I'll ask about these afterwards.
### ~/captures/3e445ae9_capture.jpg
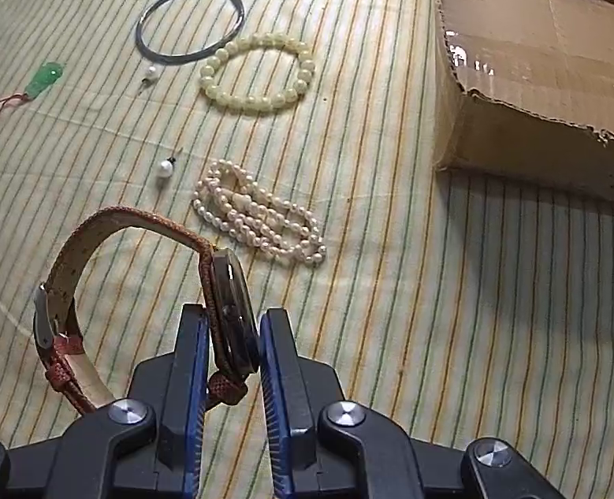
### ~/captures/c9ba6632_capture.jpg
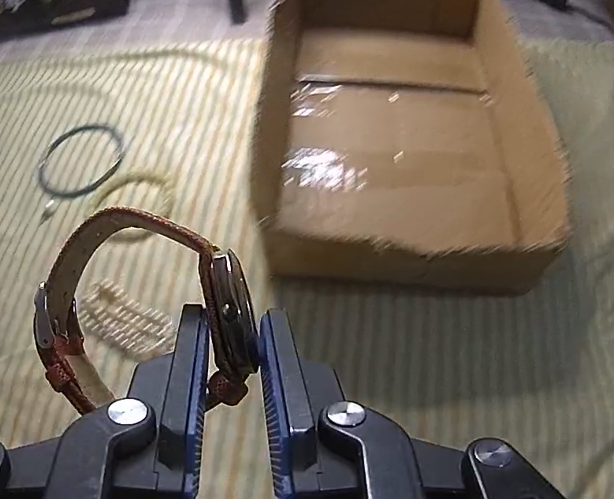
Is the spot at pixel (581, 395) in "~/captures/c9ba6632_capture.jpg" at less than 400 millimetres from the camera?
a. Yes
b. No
a. Yes

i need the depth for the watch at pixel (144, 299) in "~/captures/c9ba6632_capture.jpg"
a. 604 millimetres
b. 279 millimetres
b. 279 millimetres

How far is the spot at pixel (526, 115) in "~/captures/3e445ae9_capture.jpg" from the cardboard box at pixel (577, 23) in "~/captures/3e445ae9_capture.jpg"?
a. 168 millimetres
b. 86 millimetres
a. 168 millimetres

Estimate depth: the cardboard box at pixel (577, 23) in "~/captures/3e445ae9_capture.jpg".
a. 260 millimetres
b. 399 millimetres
a. 260 millimetres

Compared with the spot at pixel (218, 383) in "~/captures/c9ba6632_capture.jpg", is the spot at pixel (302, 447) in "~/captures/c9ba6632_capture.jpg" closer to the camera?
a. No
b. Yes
b. Yes

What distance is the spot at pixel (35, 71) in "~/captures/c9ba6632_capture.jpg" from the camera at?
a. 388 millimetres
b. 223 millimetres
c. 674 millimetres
a. 388 millimetres

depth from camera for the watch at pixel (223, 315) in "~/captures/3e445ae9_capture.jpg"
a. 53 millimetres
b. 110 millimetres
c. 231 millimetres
b. 110 millimetres

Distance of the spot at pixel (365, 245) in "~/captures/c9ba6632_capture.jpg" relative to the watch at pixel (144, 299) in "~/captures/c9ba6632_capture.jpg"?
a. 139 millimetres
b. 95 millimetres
a. 139 millimetres

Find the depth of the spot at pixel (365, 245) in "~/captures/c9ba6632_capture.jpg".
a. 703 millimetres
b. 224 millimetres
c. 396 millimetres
b. 224 millimetres

